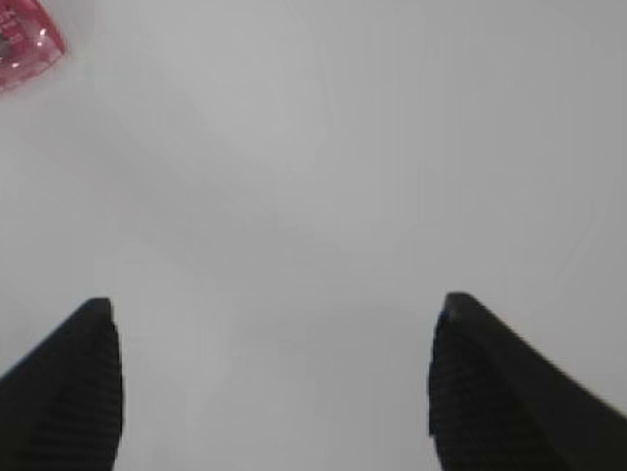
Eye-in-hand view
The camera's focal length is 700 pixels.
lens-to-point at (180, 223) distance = 29.7cm.
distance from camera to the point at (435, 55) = 32.7cm.
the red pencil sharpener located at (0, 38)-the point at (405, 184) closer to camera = The red pencil sharpener located at (0, 38).
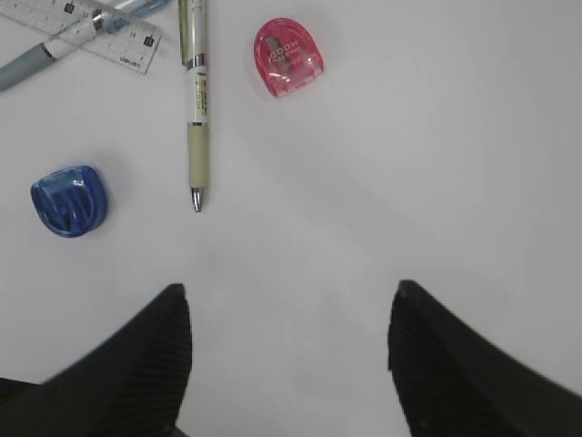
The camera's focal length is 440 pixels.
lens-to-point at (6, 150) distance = 27.9cm.
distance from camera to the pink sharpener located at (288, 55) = 26.5cm.
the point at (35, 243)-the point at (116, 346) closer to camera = The point at (116, 346).
